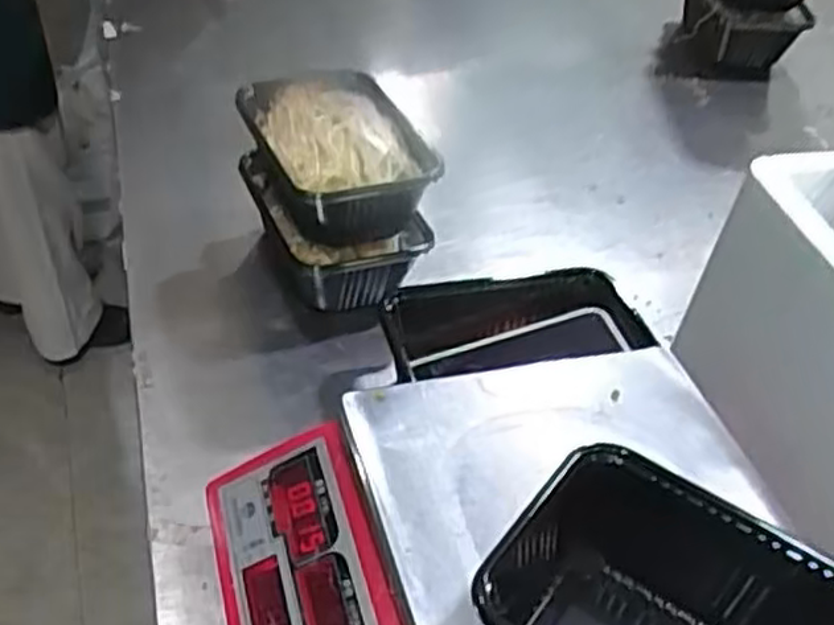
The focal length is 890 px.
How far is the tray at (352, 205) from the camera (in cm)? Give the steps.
Opposite edges: (303, 74), (392, 235)
Physical span ≈ 14.9 cm
Apparent span = √((392 − 303)² + (235 − 74)²) = 184 px
Distance = focal length × physical span ÷ apparent span = 890 × 14.9 ÷ 184 = 72.1 cm
